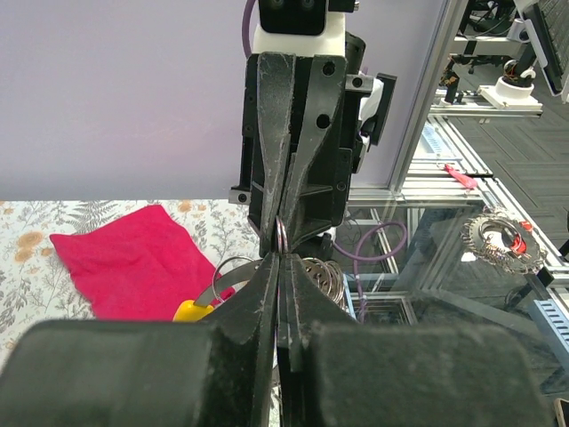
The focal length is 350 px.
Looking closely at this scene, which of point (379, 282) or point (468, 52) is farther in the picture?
point (468, 52)

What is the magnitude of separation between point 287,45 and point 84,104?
0.621 m

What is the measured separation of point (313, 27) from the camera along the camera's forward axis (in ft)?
0.684

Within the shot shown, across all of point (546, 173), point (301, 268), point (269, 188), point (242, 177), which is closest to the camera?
point (301, 268)

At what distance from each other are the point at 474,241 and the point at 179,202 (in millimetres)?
641

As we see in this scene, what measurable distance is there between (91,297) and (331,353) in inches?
25.12

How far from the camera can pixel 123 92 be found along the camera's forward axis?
66.4 centimetres

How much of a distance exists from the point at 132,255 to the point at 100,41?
1.256ft

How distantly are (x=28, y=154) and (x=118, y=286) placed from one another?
406 mm

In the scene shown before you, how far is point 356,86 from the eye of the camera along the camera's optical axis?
0.701 ft

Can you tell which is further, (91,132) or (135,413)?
(91,132)

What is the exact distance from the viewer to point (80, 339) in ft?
0.106

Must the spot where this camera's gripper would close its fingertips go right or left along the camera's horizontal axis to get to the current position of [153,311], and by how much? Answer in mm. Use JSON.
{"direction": "left", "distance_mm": 206}

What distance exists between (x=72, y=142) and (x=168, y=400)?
0.842 metres

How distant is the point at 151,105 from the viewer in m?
0.686

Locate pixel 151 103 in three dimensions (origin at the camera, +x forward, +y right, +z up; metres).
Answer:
(0.683, -0.269, 0.227)

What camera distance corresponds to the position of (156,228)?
690 mm

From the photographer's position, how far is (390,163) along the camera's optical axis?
32.02 inches

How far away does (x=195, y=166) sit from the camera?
787 mm

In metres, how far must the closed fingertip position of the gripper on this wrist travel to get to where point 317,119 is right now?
0.084

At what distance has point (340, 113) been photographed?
20.1cm

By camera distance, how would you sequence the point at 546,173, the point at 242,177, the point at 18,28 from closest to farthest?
1. the point at 242,177
2. the point at 18,28
3. the point at 546,173

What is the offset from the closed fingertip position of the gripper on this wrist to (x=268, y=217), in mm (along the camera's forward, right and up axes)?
(5, -4, 19)

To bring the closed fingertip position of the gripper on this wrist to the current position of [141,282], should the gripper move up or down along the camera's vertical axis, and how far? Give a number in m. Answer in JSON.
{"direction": "down", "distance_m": 0.089}

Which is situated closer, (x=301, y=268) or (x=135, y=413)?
(x=135, y=413)

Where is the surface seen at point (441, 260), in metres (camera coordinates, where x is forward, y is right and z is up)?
(0.705, 0.317, -0.086)

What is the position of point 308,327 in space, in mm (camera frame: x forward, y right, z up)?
(72, 5, -23)
